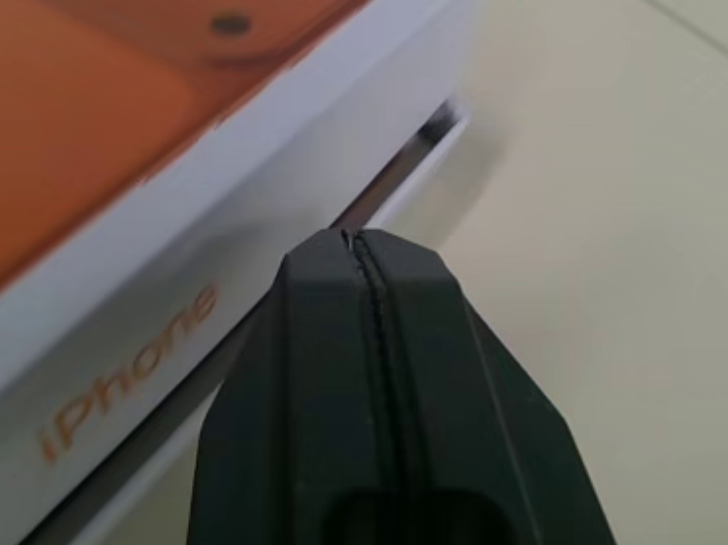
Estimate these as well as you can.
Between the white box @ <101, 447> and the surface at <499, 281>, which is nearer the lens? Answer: Looks like the white box @ <101, 447>.
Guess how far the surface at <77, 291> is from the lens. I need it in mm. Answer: The depth is 86 mm.
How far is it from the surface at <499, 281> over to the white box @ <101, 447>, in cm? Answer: Just about 8.9 cm.
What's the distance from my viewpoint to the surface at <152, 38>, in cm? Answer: I'd say 11.2 cm.
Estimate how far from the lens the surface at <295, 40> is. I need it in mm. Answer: Maybe 120 mm.
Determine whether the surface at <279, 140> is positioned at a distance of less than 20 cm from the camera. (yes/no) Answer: yes
